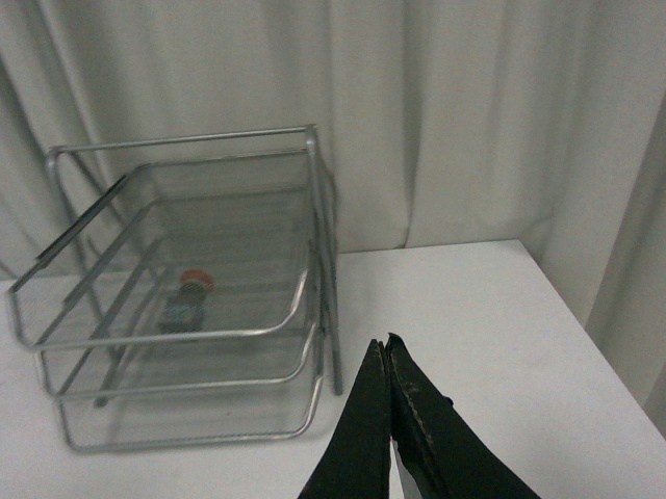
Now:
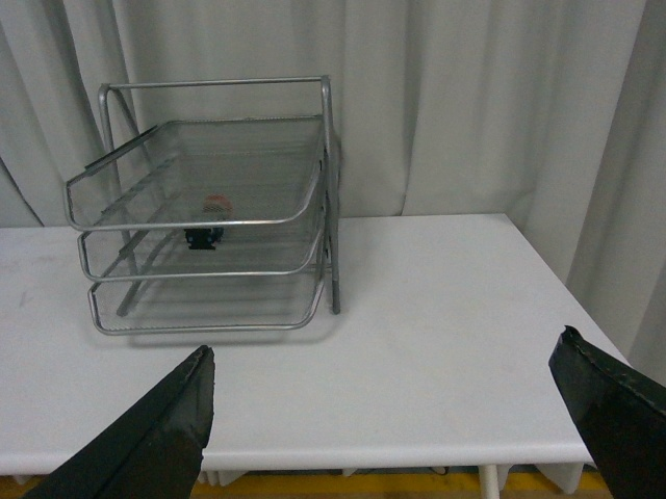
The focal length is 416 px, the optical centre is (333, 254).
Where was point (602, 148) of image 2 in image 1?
[633, 179]
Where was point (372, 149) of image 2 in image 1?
[370, 182]
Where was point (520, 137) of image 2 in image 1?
[538, 162]
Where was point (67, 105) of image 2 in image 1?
[19, 157]
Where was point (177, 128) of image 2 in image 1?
[149, 172]
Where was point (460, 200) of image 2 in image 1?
[470, 229]
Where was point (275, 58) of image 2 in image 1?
[254, 92]
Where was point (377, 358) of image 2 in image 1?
hidden
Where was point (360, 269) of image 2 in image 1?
[363, 328]
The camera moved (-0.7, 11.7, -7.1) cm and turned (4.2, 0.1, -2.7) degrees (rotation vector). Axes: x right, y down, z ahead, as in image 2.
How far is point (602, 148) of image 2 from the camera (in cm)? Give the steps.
In image 1: (633, 179)
Lens distortion: small
With the camera's turn undone = (633, 179) rotated by (-4.2, -0.1, 2.7) degrees = (632, 224)
Parallax in y = 224 − 148 = 76 px
Pixels from centre = 224 − 254 = -30 px
Depth = (focal length × move down − pixels from centre × move ahead) ÷ parallax = (416 × 11.7 − (-30) × (-7.1)) ÷ 76 = (4867.2 − 213) ÷ 76 = 4654.2 ÷ 76 = 61.2 cm
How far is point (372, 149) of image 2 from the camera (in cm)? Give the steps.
In image 1: (370, 182)
Lens distortion: small
With the camera's turn undone = (370, 182) rotated by (-4.2, -0.1, 2.7) degrees = (372, 215)
Parallax in y = 215 − 149 = 66 px
Pixels from centre = 215 − 254 = -39 px
Depth = (focal length × move down − pixels from centre × move ahead) ÷ parallax = (416 × 11.7 − (-39) × (-7.1)) ÷ 66 = (4867.2 − 276.9) ÷ 66 = 4590.3 ÷ 66 = 69.5 cm
